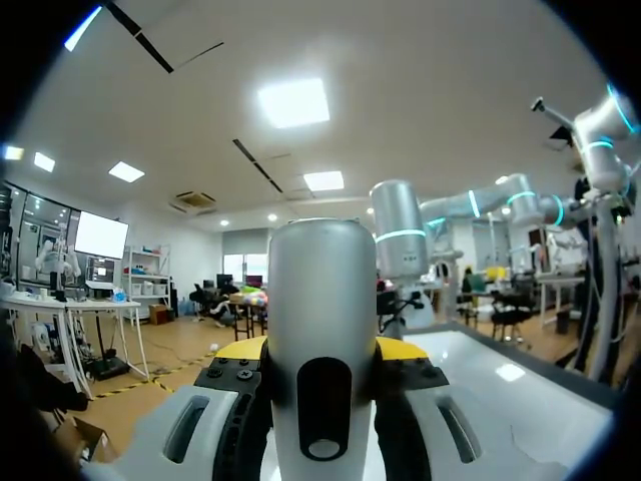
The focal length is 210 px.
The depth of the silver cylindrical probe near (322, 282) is 0.08 m.
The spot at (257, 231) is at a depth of 5.47 m.
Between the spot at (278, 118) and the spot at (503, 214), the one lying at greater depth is the spot at (503, 214).
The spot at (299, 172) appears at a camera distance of 3.16 m.
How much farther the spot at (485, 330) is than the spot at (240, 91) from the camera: 0.86 m.
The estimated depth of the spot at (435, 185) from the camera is 3.47 m.
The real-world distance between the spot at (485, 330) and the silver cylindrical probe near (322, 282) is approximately 3.48 m.
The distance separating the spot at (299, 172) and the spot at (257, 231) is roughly 2.81 m.
